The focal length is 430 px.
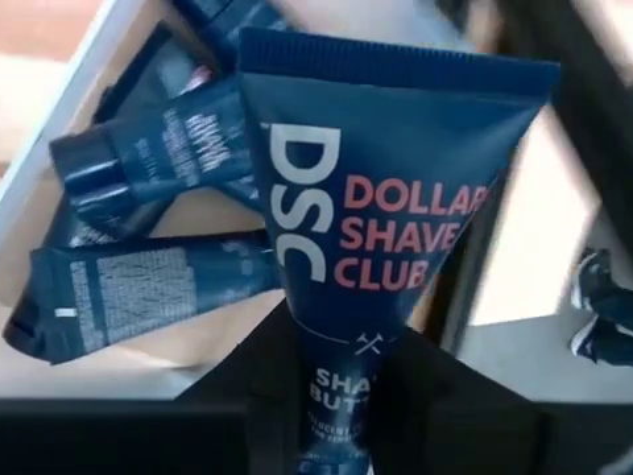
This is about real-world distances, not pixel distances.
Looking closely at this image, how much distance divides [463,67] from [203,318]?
187 millimetres

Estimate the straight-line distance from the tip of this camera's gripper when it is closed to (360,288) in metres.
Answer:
0.046

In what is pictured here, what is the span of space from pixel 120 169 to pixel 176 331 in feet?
0.345

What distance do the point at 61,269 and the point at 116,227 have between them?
0.024 metres

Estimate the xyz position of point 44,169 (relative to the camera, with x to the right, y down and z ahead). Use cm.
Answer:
(-10.7, -2.7, 16.0)

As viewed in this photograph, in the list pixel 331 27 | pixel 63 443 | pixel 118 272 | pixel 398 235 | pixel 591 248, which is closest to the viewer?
pixel 63 443

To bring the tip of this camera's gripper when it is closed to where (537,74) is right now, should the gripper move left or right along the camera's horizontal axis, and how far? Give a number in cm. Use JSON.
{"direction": "right", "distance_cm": 2.5}

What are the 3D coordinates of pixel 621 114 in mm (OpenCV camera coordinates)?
(90, -37, 133)

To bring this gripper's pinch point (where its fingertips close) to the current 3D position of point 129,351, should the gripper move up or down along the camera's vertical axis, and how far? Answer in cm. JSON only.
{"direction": "down", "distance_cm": 3.6}

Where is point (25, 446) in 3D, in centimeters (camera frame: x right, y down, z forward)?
(-2.5, 1.8, 3.4)

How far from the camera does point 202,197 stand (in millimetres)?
188

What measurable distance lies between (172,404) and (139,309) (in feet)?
0.449

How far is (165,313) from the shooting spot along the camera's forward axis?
16.6 cm

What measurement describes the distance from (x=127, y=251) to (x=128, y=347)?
6.7 cm

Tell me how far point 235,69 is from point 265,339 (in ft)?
0.369

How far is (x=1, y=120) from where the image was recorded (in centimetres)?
14.9

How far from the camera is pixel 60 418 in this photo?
1.33 inches

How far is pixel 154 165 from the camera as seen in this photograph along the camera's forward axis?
0.441 ft

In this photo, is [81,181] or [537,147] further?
[537,147]

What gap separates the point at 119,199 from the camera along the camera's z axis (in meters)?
0.134

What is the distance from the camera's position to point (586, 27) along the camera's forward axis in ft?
0.471

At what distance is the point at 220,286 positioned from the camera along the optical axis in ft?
0.574

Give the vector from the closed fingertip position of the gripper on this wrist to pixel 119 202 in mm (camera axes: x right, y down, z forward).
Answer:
(-67, -30, 25)

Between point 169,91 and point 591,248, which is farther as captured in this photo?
point 591,248

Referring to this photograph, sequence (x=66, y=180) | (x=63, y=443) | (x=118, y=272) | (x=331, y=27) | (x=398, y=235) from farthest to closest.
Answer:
(x=331, y=27), (x=118, y=272), (x=66, y=180), (x=398, y=235), (x=63, y=443)

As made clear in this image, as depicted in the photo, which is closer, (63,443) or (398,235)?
(63,443)

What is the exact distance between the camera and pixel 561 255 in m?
0.334
